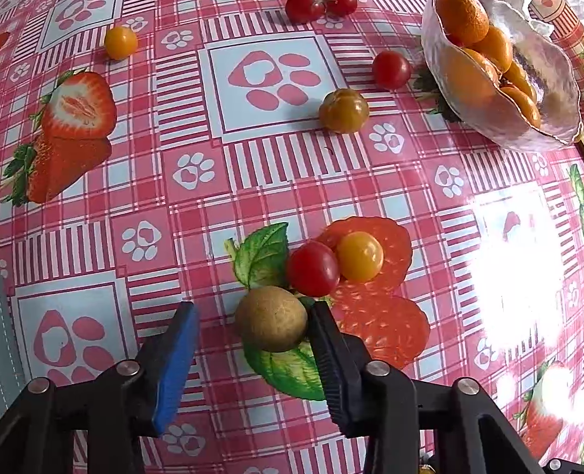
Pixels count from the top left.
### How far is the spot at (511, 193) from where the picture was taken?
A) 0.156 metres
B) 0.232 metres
A

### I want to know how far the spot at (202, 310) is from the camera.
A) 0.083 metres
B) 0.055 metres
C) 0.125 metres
C

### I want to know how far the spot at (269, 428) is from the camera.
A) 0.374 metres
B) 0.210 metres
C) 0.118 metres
C

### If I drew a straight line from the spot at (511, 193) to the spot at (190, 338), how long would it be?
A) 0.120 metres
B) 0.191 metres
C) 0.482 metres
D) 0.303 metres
B

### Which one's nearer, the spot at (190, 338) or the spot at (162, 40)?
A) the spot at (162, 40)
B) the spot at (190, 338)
B

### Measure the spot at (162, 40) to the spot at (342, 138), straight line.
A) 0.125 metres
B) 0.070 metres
A

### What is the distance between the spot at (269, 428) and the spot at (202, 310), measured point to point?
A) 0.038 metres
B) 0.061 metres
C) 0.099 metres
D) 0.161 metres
B

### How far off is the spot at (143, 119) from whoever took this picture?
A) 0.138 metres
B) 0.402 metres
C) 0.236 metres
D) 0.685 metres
A

